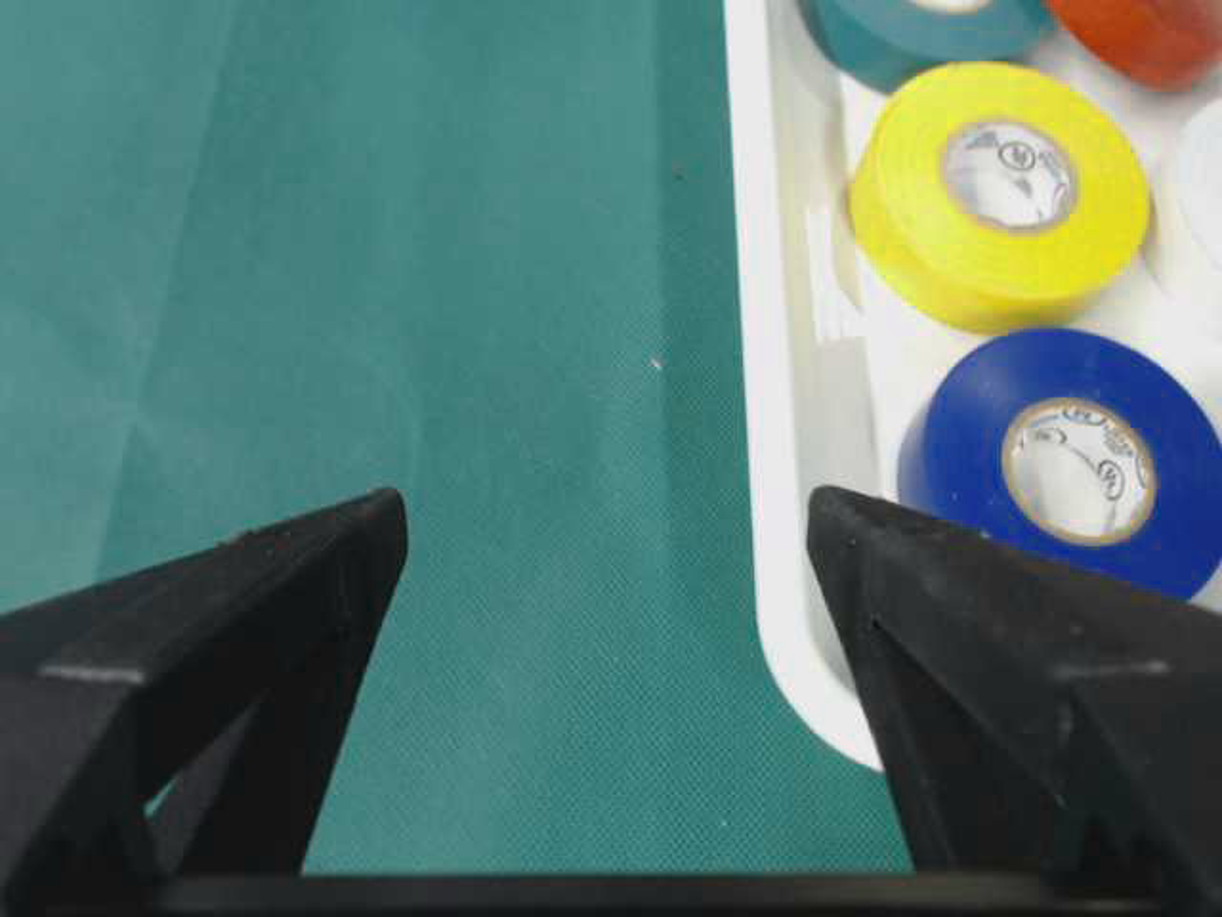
For my lab report, what is the width of the yellow roll at pixel (999, 195)? 0.072 m
From where this photo was taken, how far away is the white roll at pixel (1186, 237)? 0.319 m
